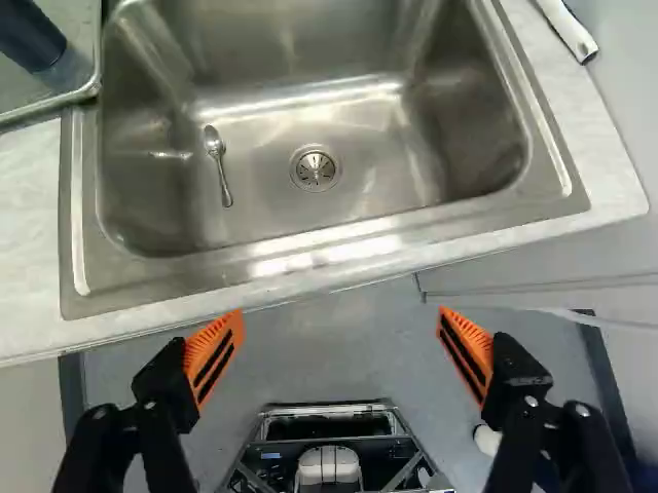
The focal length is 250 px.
Q: What depth would a depth sensor at the camera report for the spoon at [218, 163]? Tell me briefly.
A: Depth: 518 millimeters.
Q: depth of the white tube at [565, 28]
Tell me briefly.
A: Roughly 343 millimeters.
Q: Determine whether the sink at [299, 109] or the point at [604, 147] is closer to the camera. Tell me briefly.
A: the point at [604, 147]
Q: Depth estimate for the point at [459, 442], please. Answer in a sentence.
A: That's 1081 millimeters.
Q: Which sits further from the lens, the point at [410, 414] or the point at [416, 74]? Answer in a sentence.
A: The point at [410, 414] is deeper.
Q: how far apart the white tube at [565, 28] and the point at [604, 147]
Tell me briefly.
A: Just about 190 millimeters.
